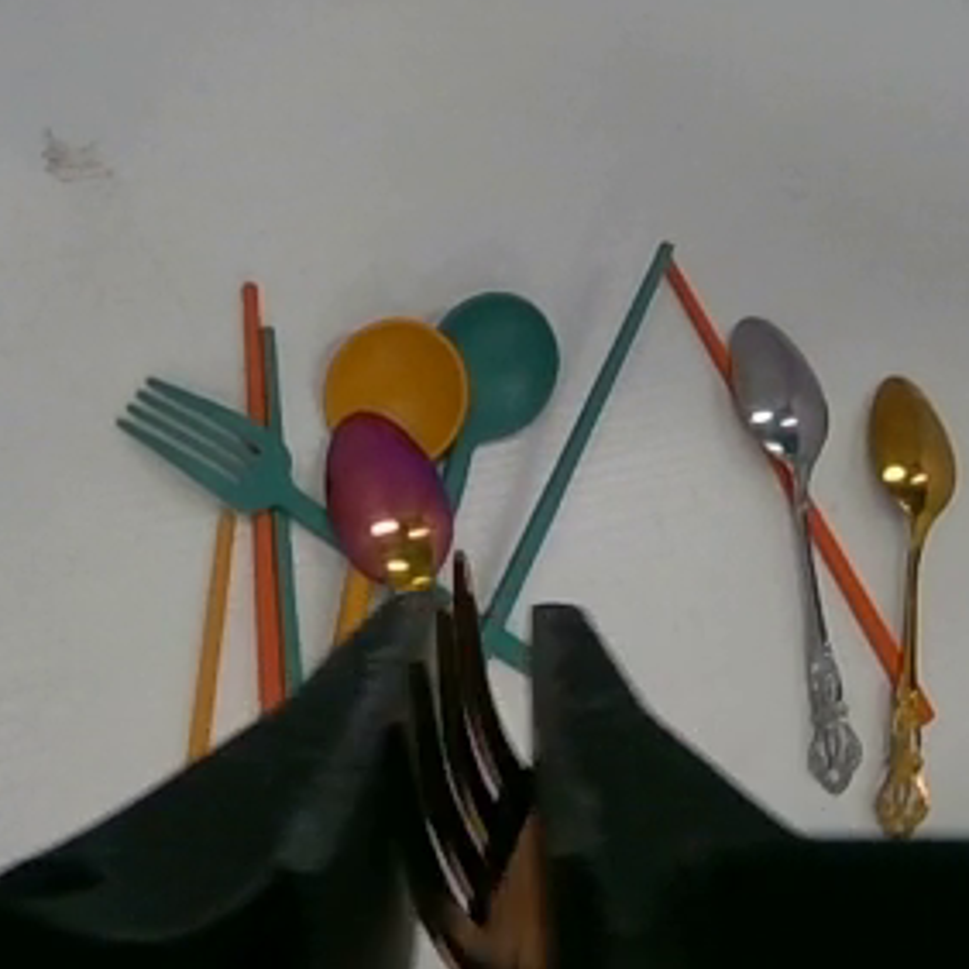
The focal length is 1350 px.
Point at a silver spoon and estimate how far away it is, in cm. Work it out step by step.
Position in the image: (771, 383)
Edge pixels: (763, 320), (855, 771)
Apparent span = √((855 − 763)² + (771 − 320)²) = 460 px
Real span ≈ 15.7 cm
Distance from the camera = focal length × real span ÷ apparent span = 1350 × 15.7 ÷ 460 = 46.1 cm
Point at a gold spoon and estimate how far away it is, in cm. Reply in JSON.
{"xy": [908, 444], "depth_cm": 46.8}
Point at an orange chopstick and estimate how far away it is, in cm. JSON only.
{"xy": [678, 283], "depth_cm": 44.8}
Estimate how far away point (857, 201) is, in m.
0.49
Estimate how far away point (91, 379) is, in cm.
36.5
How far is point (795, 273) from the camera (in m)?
0.47
